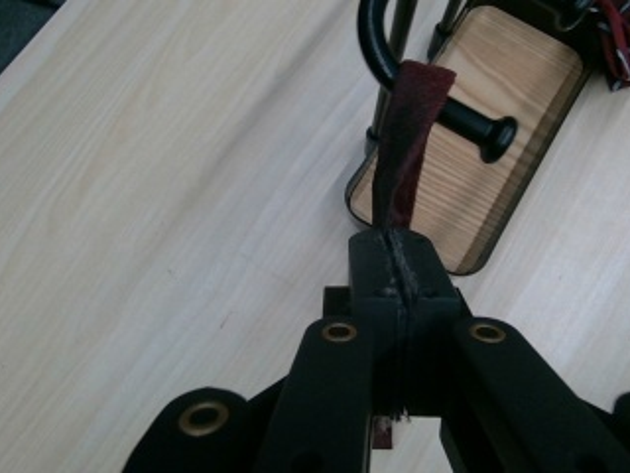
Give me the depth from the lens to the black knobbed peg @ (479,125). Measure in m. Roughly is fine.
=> 0.09 m.
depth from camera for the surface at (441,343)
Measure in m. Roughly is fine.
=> 0.08 m.
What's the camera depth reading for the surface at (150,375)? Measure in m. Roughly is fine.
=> 0.29 m.
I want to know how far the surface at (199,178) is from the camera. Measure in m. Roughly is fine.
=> 0.31 m.
